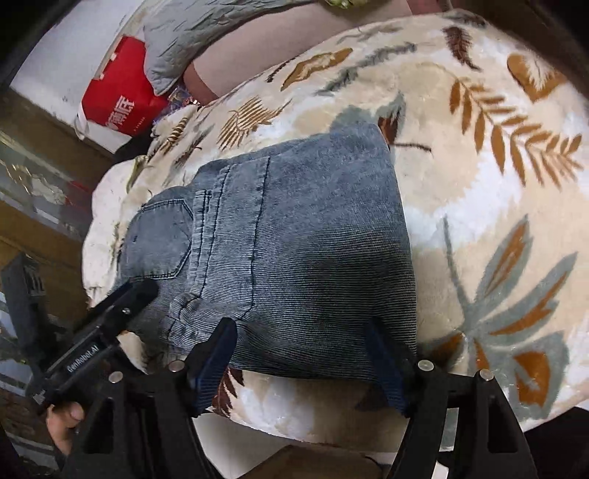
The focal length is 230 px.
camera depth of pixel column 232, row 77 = 48.1 cm
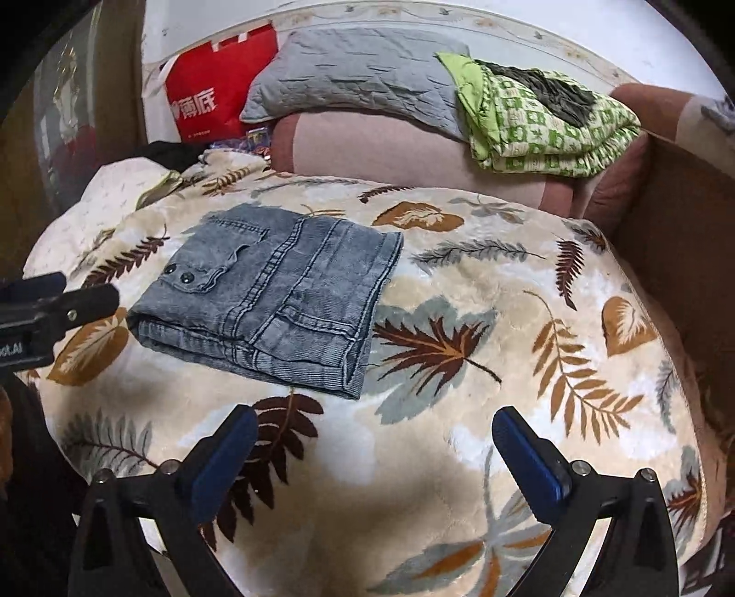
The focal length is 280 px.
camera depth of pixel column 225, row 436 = 8.0 cm
